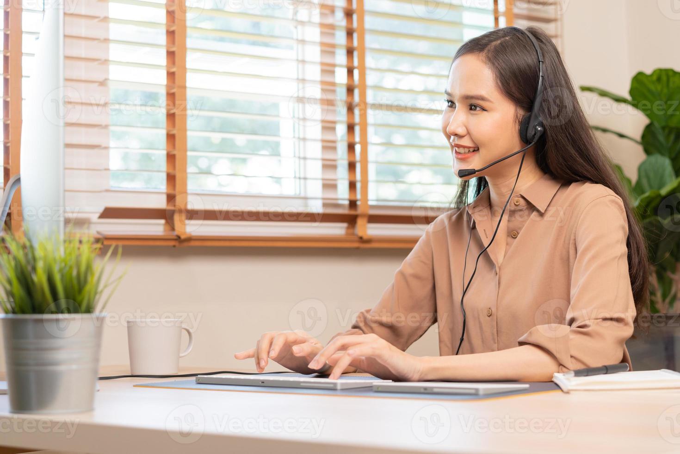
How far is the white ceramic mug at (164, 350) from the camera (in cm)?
128.2
